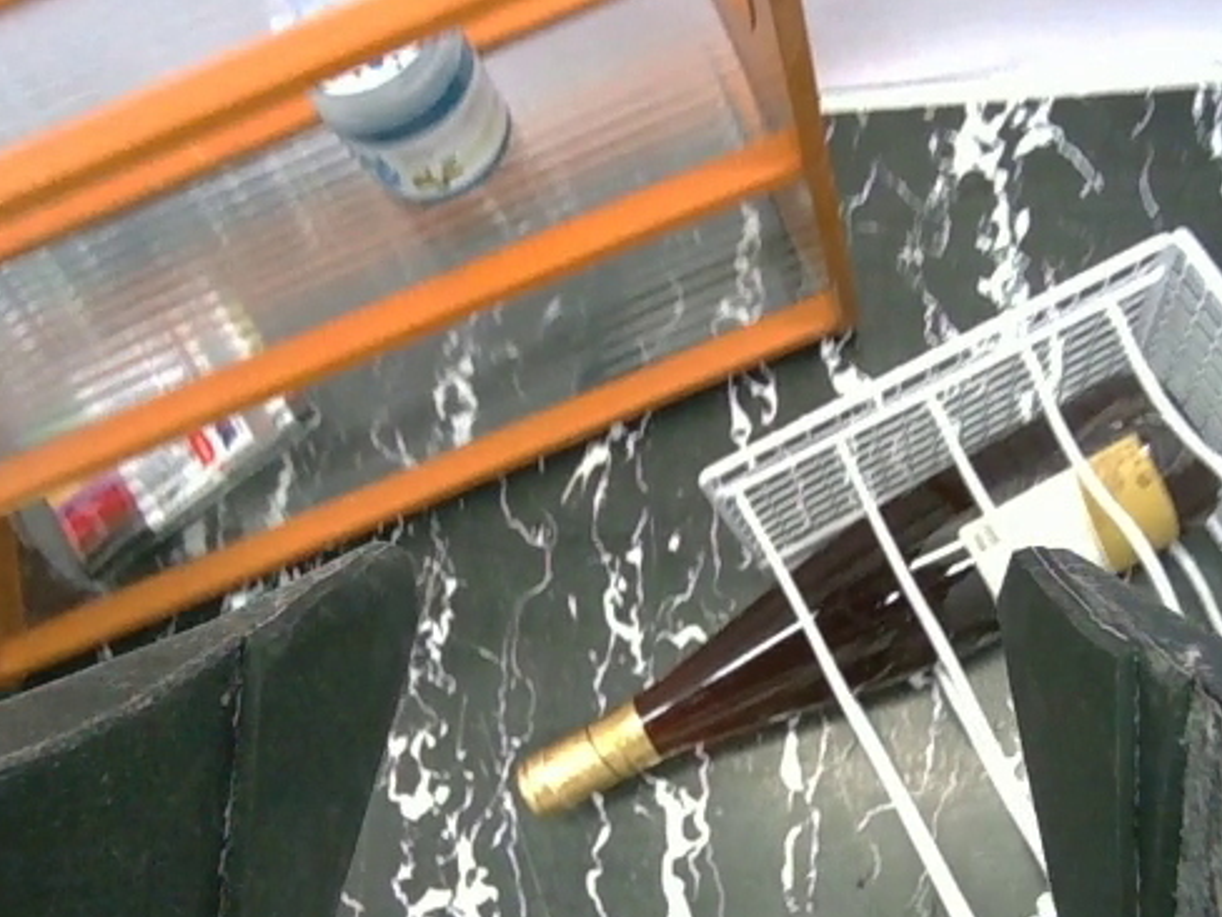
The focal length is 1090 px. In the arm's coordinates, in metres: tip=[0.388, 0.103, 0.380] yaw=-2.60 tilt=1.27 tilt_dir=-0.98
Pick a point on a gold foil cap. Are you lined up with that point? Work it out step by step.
Gold foil cap: pixel (604, 755)
Where the gripper would land if lowered vertically: (883, 781)
Offset right in the image ≈ -0.120 m
Offset up in the image ≈ 0.015 m
Image right, in the arm's axes = (cos(yaw), sin(yaw)) = (cos(-2.60), sin(-2.60)) = (-0.857, -0.516)
Image up, in the arm's axes = (-sin(yaw), cos(yaw)) = (0.516, -0.857)
Move = offset right × image right + offset up × image up = -0.120 × (-0.857, -0.516) + 0.015 × (0.516, -0.857) = (0.111, 0.049) m
Goal = tip + move = (0.388, 0.103) + (0.111, 0.049) = (0.499, 0.152) m
Distance to move = √(0.111² + 0.049²) = 0.121 m
Lined up (within 0.02 m)? 0.121 ≥ 0.02, so no
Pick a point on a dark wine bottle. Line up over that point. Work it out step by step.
Dark wine bottle: pixel (744, 682)
Where the gripper would land if lowered vertically: (883, 781)
Offset right in the image ≈ -0.056 m
Offset up in the image ≈ 0.042 m
Image right, in the arm's axes = (cos(yaw), sin(yaw)) = (cos(-2.60), sin(-2.60)) = (-0.857, -0.516)
Image up, in the arm's axes = (-sin(yaw), cos(yaw)) = (0.516, -0.857)
Move = offset right × image right + offset up × image up = -0.056 × (-0.857, -0.516) + 0.042 × (0.516, -0.857) = (0.070, -0.007) m
Goal = tip + move = (0.388, 0.103) + (0.070, -0.007) = (0.458, 0.096) m
Distance to move = √(0.070² + (-0.007)²) = 0.070 m
Lined up to begin with (within 0.02 m)? 0.070 ≥ 0.02, so no
